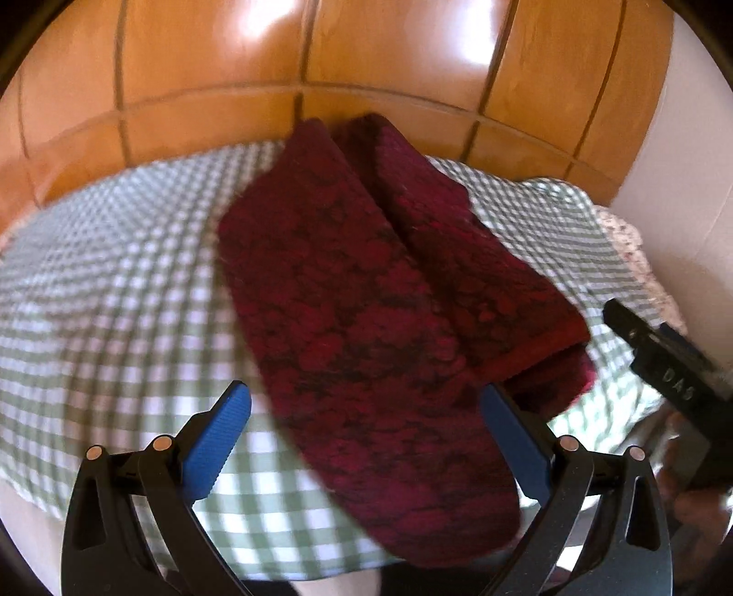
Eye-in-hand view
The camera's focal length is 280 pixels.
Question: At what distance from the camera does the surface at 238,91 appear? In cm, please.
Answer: 36.4

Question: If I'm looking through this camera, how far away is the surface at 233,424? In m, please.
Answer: 0.090

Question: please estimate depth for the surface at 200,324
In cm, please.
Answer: 22.1

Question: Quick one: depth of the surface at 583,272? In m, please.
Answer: 0.422

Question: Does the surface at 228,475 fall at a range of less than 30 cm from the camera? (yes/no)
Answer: yes

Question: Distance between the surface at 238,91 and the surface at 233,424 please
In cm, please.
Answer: 54.8

